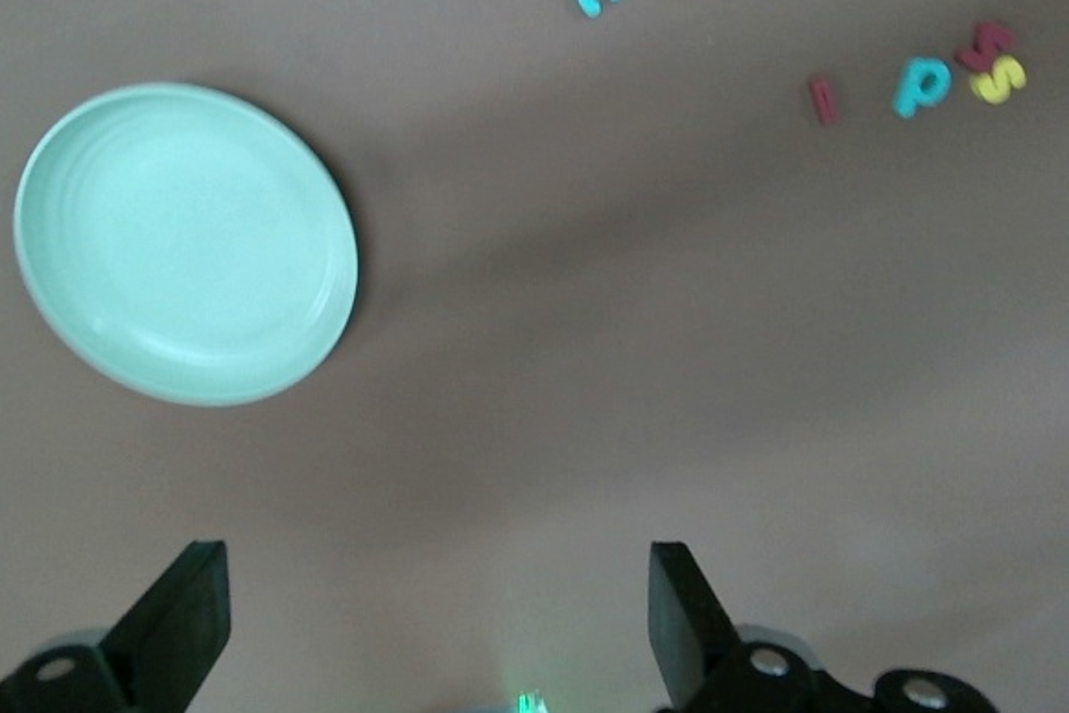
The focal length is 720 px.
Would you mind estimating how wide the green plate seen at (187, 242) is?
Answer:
19.6 centimeters
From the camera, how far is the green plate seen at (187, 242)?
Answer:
43.0 centimeters
